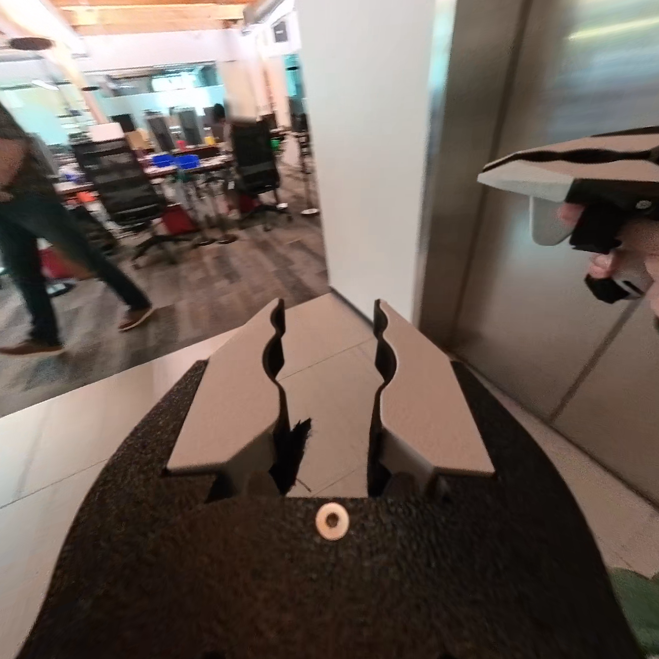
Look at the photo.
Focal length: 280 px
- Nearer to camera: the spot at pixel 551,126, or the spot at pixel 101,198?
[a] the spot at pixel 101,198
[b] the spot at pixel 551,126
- [b]
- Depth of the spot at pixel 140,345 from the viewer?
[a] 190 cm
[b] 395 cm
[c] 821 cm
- [a]
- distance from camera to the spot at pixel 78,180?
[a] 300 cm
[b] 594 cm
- [a]
